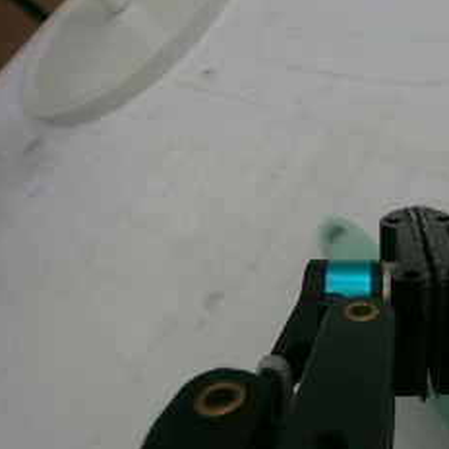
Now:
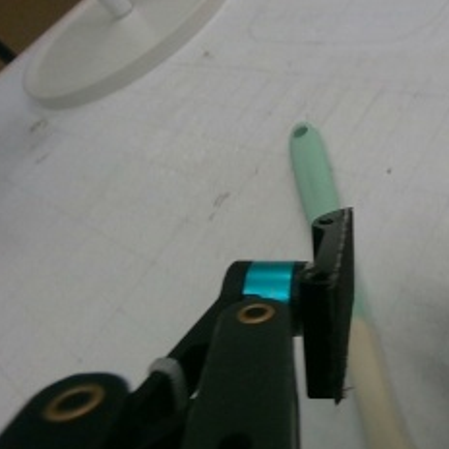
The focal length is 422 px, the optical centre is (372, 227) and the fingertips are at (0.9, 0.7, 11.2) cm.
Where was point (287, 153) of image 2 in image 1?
[294, 248]
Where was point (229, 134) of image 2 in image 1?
[227, 200]
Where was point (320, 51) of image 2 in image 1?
[339, 88]
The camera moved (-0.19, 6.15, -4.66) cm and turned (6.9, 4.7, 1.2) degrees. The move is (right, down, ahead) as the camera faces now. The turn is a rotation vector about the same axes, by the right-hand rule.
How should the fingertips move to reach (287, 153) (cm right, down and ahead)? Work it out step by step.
Match in image 1: (294, 248)
Lens distortion: small
Without the rotation = (294, 248) rotated by (-6.9, -4.7, -1.2) degrees = (257, 302)
Disparity in y = 302 − 153 = 149 px
Pixels from centre = 302 − 227 = 75 px
Depth = (focal length × move down − pixels from centre × move ahead) ÷ disparity = (422 × 6.15 − 75 × (-4.66)) ÷ 149 = (2595.3 − (-349.5)) ÷ 149 = 2944.8 ÷ 149 = 19.8 cm
Right of the camera = (x − centre x) × depth ÷ focal length = (287 − 372) × 19.8 ÷ 422 = -4.0 cm
Down from the camera = (y − centre y) × depth ÷ focal length = (153 − 227) × 19.8 ÷ 422 = -3.5 cm
Offset = (right, down, depth) − fingertips = (-4.0, -3.5, 19.8) − (0.9, 0.7, 11.2) = (-4.9, -4.2, 8.6) cm
Between the fingers? no
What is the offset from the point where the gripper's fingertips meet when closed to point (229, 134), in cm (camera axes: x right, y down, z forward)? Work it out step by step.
Match in image 1: (227, 200)
Lens distortion: small
Without the rotation = (227, 200) rotated by (-6.9, -4.7, -1.2) degrees = (187, 254)
Disparity in y = 254 − 134 = 120 px
Pixels from centre = 254 − 227 = 27 px
Depth = (focal length × move down − pixels from centre × move ahead) ÷ disparity = (422 × 6.15 − 27 × (-4.66)) ÷ 120 = (2595.3 − (-125.82)) ÷ 120 = 2721.12 ÷ 120 = 22.7 cm
Right of the camera = (x − centre x) × depth ÷ focal length = (229 − 372) × 22.7 ÷ 422 = -7.7 cm
Down from the camera = (y − centre y) × depth ÷ focal length = (134 − 227) × 22.7 ÷ 422 = -5.0 cm
Offset = (right, down, depth) − fingertips = (-7.7, -5.0, 22.7) − (0.9, 0.7, 11.2) = (-8.6, -5.7, 11.5) cm
Between the fingers? no
